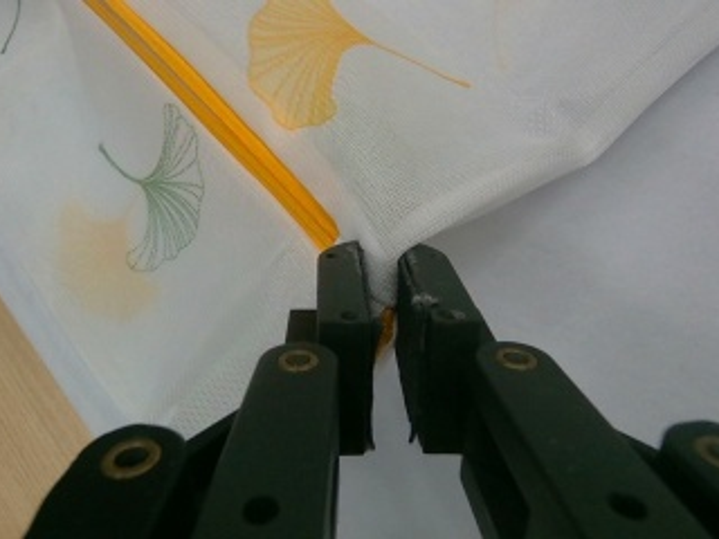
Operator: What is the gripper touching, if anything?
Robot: White mesh fabric with yellow-orange trim
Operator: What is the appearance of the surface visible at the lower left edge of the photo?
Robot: It is a light brown surface that looks like wood.
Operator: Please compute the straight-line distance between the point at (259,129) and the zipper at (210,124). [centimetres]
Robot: 2.1
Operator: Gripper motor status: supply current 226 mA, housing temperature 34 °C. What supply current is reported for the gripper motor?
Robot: 226 mA
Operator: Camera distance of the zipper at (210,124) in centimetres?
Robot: 16.7
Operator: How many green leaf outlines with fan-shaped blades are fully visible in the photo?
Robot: There is one fully visible green fan-shaped leaf outline.
